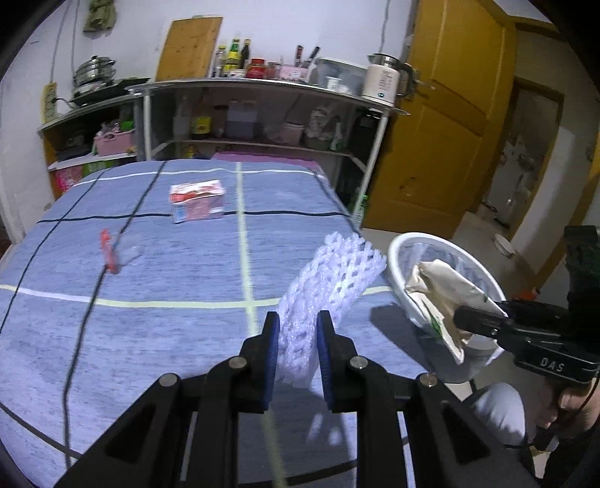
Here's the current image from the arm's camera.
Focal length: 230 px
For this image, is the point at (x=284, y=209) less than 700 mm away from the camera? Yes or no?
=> Yes.
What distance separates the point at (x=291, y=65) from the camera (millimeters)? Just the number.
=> 913
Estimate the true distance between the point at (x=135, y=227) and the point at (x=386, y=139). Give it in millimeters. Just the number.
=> 1171
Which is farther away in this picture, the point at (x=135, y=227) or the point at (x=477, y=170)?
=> point at (x=477, y=170)
